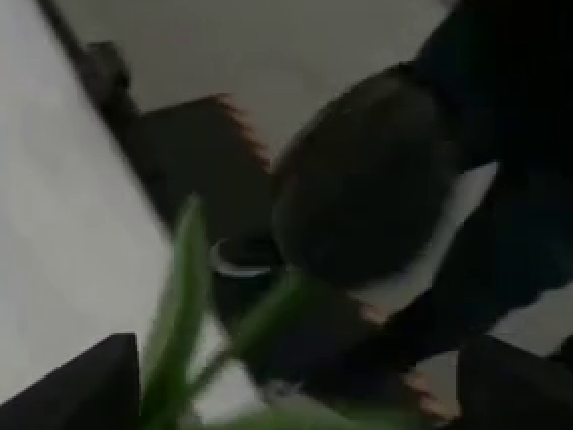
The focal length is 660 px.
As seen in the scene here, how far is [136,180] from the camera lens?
1.930 ft

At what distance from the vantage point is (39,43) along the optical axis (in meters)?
0.63

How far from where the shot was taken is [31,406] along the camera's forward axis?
0.241ft

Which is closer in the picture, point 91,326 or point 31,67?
point 91,326

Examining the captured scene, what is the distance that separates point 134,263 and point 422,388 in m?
1.15

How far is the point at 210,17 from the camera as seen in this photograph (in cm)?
197.9

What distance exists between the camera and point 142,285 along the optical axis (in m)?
0.54

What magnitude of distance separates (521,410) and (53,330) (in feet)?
1.51

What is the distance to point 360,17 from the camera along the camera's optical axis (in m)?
2.24

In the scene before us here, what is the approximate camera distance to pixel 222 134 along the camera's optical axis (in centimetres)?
164.2

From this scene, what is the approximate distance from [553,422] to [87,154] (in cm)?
55.2

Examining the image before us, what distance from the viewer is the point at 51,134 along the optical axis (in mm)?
580

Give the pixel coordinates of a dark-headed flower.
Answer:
(350,186)

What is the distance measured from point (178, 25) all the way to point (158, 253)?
1.48 m

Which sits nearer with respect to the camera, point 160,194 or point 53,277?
point 53,277

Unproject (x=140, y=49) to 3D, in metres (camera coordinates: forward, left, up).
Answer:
(1.811, 0.408, 0.457)

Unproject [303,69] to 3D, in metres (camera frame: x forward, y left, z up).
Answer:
(2.011, -0.047, 0.437)

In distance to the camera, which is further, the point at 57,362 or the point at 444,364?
the point at 444,364
